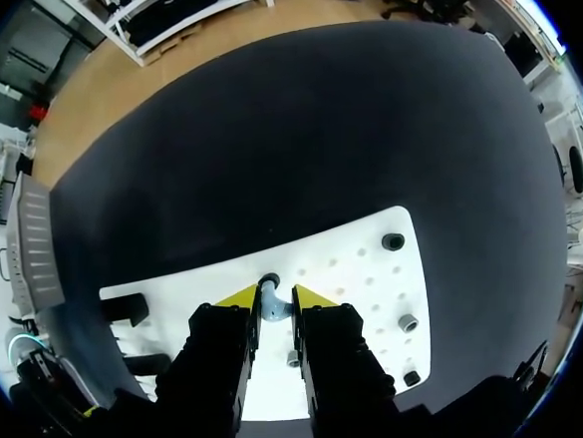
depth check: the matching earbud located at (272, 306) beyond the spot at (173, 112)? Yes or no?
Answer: No.
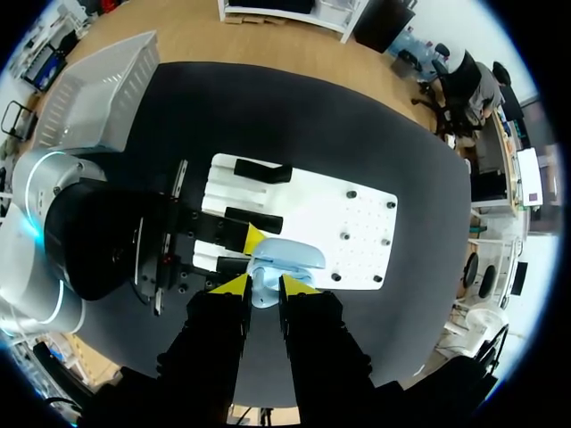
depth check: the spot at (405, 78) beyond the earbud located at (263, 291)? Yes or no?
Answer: Yes.
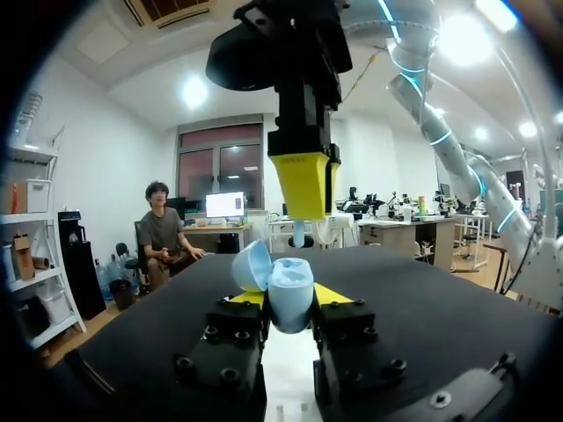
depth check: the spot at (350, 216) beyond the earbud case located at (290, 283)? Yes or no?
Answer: Yes.
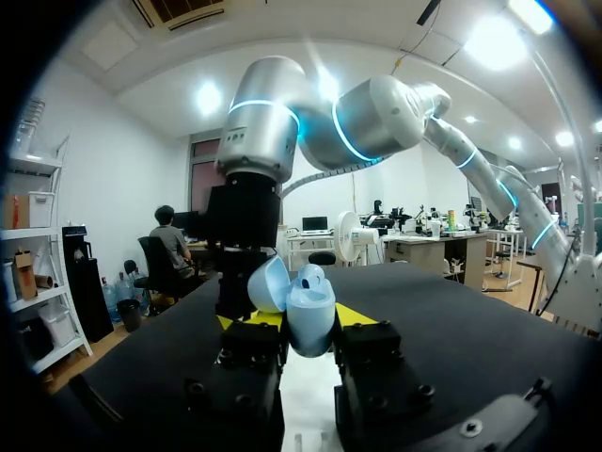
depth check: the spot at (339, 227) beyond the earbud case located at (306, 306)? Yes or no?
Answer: Yes.
